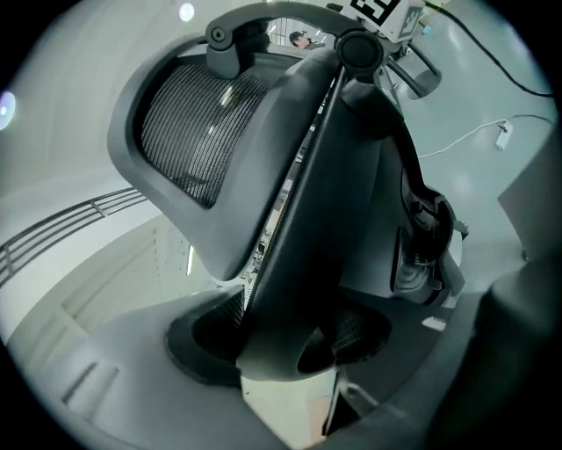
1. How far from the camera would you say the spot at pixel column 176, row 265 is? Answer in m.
I'd estimate 2.658 m.
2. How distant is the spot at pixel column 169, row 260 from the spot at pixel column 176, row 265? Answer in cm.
Best guess: 46.5 cm.
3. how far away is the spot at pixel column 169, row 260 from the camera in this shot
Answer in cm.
230.2 cm.
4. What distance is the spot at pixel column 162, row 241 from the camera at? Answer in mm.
The spot at pixel column 162, row 241 sits about 1857 mm away.
